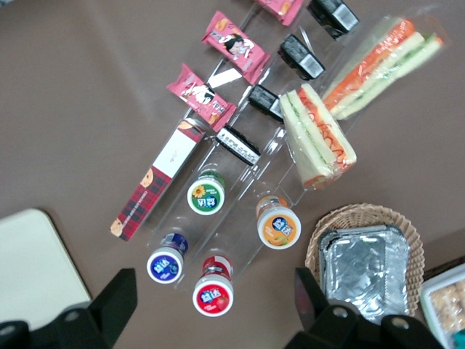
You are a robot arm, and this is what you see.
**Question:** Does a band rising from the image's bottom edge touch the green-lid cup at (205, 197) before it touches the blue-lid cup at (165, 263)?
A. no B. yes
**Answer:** A

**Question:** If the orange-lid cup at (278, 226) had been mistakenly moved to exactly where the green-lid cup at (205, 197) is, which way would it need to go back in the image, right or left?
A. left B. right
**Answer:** B

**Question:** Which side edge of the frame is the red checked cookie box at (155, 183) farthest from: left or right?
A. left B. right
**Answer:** B

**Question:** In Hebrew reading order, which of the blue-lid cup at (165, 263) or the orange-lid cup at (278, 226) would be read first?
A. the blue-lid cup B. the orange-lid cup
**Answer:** B

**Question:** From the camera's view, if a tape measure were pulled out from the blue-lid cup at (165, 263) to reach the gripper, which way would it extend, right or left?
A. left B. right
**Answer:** B

